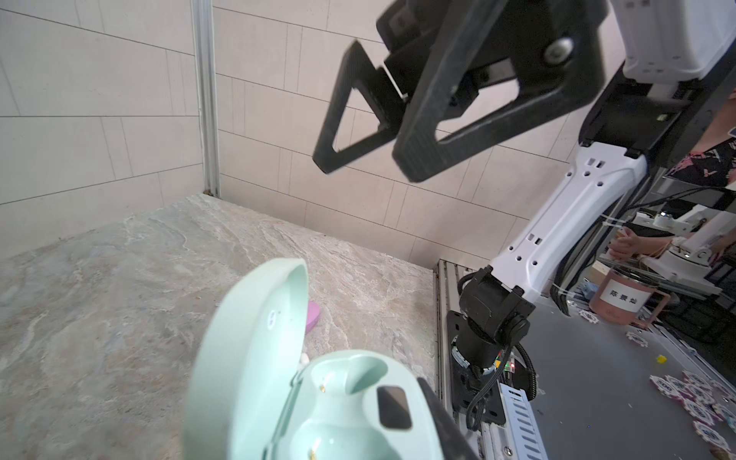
1. State how much farther from the camera the spot at pixel (342, 212) is than the spot at pixel (252, 233). Report lengths in centimetres. A rough figure will do. Just the number.
11
2. State how much farther from the camera the spot at pixel (223, 225) is than the spot at pixel (194, 276). Report lengths in centimetres. A rough figure will do. Just the number.
17
3. I need to know if the spot at pixel (562, 324) is closer than 100 centimetres to the camera.
Yep.
4. What's the camera's distance to the spot at pixel (483, 184) in centimetres? A rough figure will do. Just the number.
62
5. Tell me if the spot at pixel (486, 214) is nearer to the camera than 40 centimetres.
Nope.
